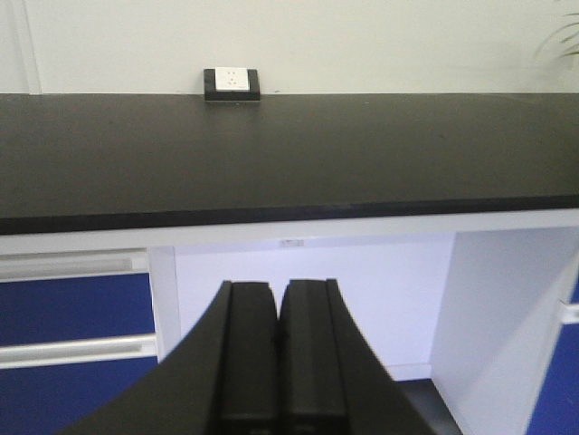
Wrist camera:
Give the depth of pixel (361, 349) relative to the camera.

I'd say 9.2 centimetres.

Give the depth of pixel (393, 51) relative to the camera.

I'd say 126.5 centimetres.

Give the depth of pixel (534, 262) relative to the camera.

I'd say 83.8 centimetres.

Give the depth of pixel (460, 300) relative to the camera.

I'd say 109.9 centimetres.

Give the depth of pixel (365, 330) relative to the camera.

I'd say 119.9 centimetres.

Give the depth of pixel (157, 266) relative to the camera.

I'd say 70.6 centimetres.

